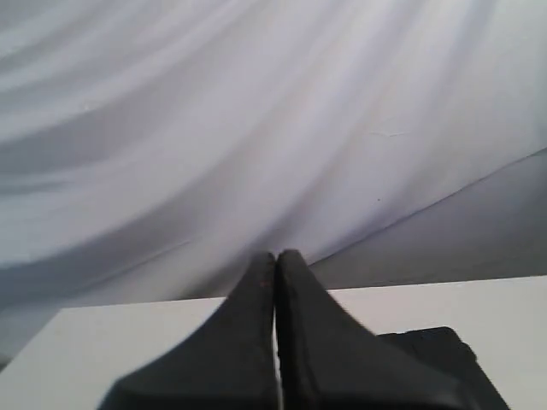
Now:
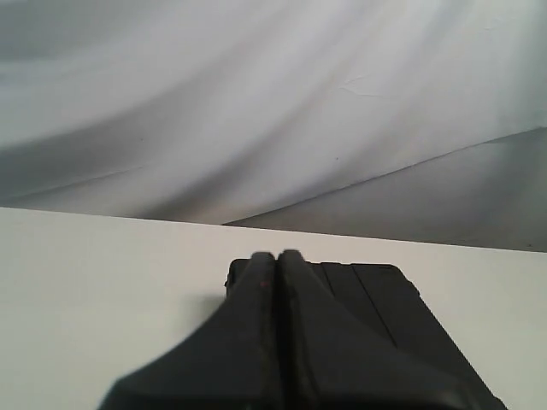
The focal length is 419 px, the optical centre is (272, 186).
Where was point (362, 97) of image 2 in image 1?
[391, 138]
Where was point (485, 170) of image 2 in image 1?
[533, 184]
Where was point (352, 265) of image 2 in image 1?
[407, 333]
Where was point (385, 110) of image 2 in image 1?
[417, 145]
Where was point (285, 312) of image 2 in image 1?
on the gripper
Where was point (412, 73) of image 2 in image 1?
[436, 106]
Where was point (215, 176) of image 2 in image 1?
[263, 236]
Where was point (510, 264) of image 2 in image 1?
out of view
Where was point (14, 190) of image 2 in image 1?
[86, 279]
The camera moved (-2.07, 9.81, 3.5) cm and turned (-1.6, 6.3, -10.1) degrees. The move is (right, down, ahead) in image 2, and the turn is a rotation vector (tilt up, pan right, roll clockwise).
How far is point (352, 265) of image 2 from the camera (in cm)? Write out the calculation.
In image 1: (407, 333)
Lens distortion: small
Without the rotation = (407, 333) rotated by (1.6, -6.3, 10.1) degrees = (331, 333)
Parallax in y = 333 - 265 = 68 px
Pixels from centre = 333 - 186 = 147 px
Depth = (focal length · move down - pixels from centre · move ahead) / parallax = (419 · 9.81 - 147 · 3.5) / 68 = (4110.39 - 514.5) / 68 = 3595.89 / 68 = 52.9 cm
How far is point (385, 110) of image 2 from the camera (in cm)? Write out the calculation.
In image 1: (417, 145)
Lens distortion: small
Without the rotation = (417, 145) rotated by (1.6, -6.3, 10.1) degrees = (373, 156)
Parallax in y = 156 - 110 = 46 px
Pixels from centre = 156 - 186 = -30 px
Depth = (focal length · move down - pixels from centre · move ahead) / parallax = (419 · 9.81 - (-30) · 3.5) / 46 = (4110.39 - (-105)) / 46 = 4215.39 / 46 = 91.6 cm
